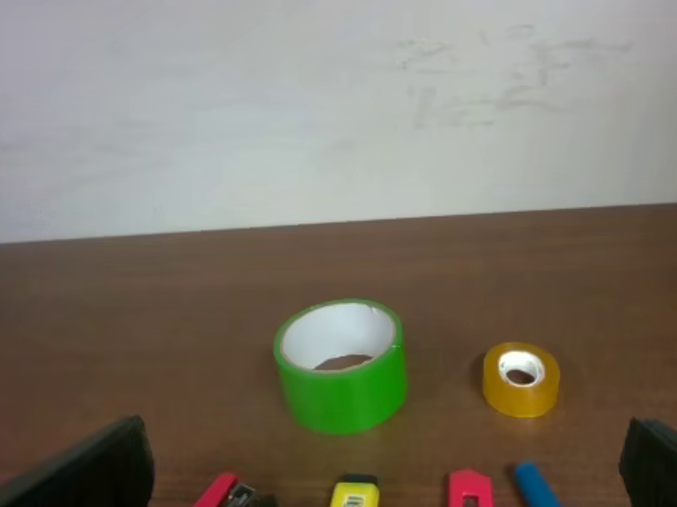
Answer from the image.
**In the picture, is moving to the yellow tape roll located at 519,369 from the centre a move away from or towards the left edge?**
Away from.

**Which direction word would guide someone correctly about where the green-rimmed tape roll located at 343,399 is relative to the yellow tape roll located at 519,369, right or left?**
Left.

